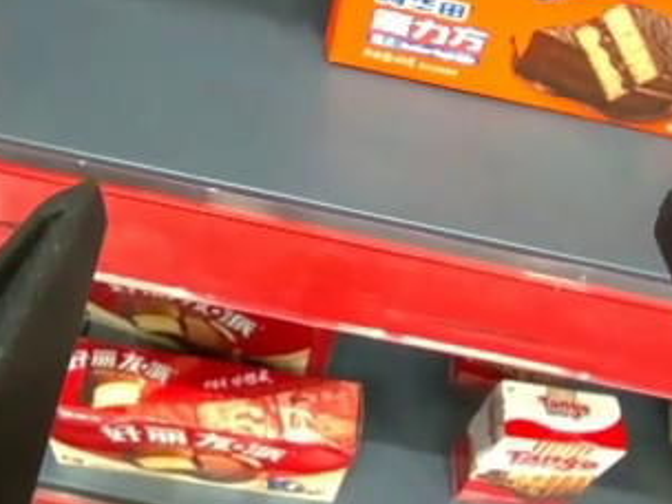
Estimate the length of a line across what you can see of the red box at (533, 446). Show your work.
Real size ≈ 12.9 cm
Edge pixels: (460, 437), (623, 457)
Apparent size = √((623 − 460)² + (457 − 437)²) = 164 px
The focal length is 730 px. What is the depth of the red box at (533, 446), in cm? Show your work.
Depth = focal length × real size / apparent size = 730 × 12.9 / 164 = 57.4 cm
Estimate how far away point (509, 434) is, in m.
0.537
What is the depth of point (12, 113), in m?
0.271
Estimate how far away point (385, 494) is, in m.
0.622
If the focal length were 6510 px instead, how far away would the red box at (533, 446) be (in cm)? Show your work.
Depth = focal length × real size / apparent size = 6510 × 12.9 / 164 = 512.1 cm
